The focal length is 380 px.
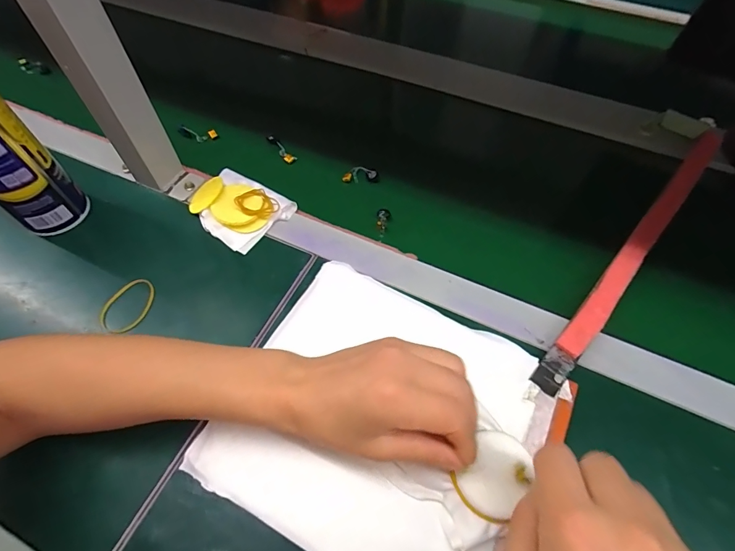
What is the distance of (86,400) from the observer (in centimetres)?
25.2

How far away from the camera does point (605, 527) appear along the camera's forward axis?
0.16 metres

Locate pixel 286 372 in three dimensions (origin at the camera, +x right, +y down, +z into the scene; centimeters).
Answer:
(-5.6, 6.6, 26.2)

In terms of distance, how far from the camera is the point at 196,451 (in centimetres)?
29.4

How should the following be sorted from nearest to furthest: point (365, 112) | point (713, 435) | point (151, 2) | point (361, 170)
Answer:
point (713, 435) < point (361, 170) < point (151, 2) < point (365, 112)

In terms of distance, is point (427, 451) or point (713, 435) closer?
point (427, 451)

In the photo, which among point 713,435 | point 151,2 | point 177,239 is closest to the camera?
point 713,435

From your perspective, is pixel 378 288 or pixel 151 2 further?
pixel 151 2

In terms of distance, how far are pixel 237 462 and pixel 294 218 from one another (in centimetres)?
25.5

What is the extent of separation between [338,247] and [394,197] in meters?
0.10

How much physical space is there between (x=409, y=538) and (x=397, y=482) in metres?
0.04

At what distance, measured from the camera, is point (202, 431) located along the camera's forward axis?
300 mm

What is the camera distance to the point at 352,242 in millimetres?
417

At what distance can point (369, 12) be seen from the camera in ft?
4.39

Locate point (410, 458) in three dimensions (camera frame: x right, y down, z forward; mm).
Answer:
(27, 116, 243)

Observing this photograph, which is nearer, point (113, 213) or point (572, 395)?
point (572, 395)

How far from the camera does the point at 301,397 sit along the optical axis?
0.24 m

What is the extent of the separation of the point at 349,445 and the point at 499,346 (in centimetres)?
17.4

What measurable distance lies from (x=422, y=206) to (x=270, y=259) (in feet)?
0.60

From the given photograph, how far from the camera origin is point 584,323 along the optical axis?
342 mm

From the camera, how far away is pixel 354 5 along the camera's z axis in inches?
51.14

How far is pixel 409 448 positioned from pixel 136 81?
0.45 metres

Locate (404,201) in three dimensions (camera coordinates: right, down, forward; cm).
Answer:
(4.5, -8.8, 45.7)
